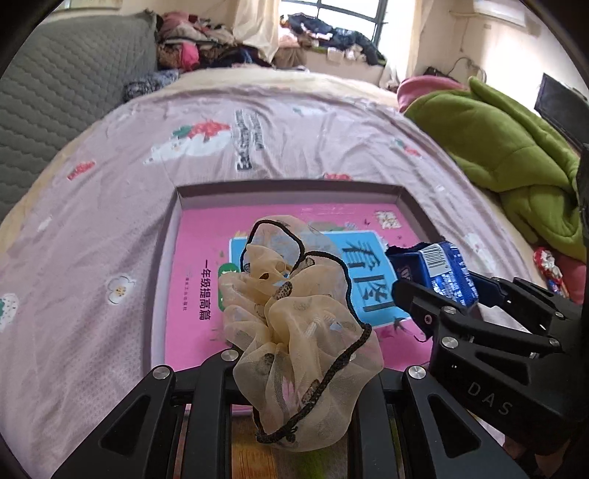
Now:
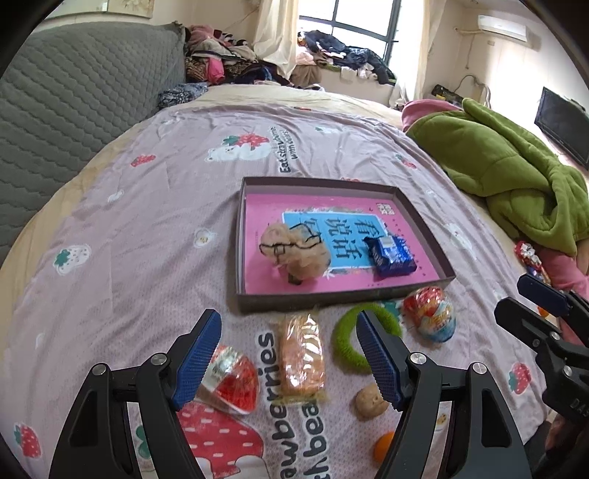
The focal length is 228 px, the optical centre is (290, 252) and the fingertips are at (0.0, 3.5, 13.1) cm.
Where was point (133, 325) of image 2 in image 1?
[58, 411]
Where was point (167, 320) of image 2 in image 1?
[84, 416]
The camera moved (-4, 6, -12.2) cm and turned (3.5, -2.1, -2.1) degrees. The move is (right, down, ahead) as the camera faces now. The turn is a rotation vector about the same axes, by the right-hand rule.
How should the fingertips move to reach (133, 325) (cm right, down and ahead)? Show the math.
Same point in image 1: (58, 411)
Lens distortion: too large to triangulate
Estimated depth ≈ 19.8 cm
Right of the camera ≈ -17.4 cm
Down from the camera ≈ 8.0 cm
From the fingertips = (right, down, depth) − fingertips = (-17.4, 8.0, 19.8) − (0.0, 3.5, 13.1) = (-17.4, 4.5, 6.7) cm
Would the fingertips close on that exact spot? no
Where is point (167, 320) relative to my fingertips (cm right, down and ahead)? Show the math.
Same point in image 1: (84, 416)
Lens distortion: too large to triangulate
Estimated depth ≈ 21.2 cm
Right of the camera ≈ -13.3 cm
Down from the camera ≈ 7.3 cm
From the fingertips = (right, down, depth) − fingertips = (-13.3, 7.3, 21.2) − (0.0, 3.5, 13.1) = (-13.3, 3.8, 8.1) cm
Would the fingertips close on that exact spot? no
